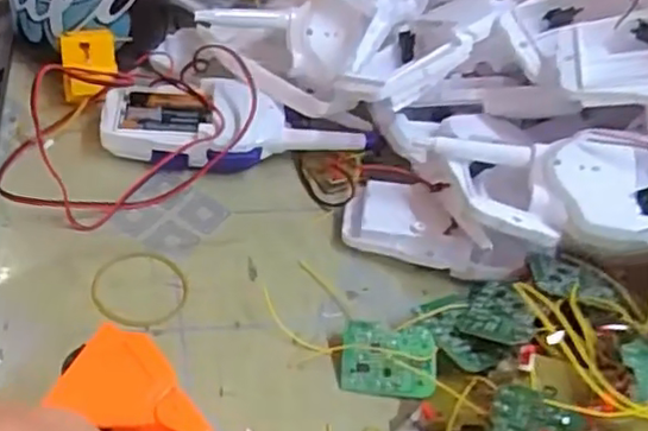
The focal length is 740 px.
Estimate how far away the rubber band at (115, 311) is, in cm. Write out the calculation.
Endpoints: (90, 291), (190, 291)
Physical size: about 5.1 cm
Apparent size = 190 - 90 = 100 px
Depth = focal length * physical size / apparent size = 740 * 5.1 / 100 = 37.7 cm
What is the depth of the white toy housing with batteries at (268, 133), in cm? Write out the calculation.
Endpoints: (98, 135), (367, 137)
Physical size: about 16.7 cm
Apparent size = sqrt((367 - 98)^2 + (137 - 135)^2) = 269 px
Depth = focal length * physical size / apparent size = 740 * 16.7 / 269 = 45.9 cm
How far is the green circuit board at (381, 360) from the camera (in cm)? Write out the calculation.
Endpoints: (336, 362), (436, 362)
Physical size: about 4.6 cm
Apparent size = 436 - 336 = 100 px
Depth = focal length * physical size / apparent size = 740 * 4.6 / 100 = 34.0 cm
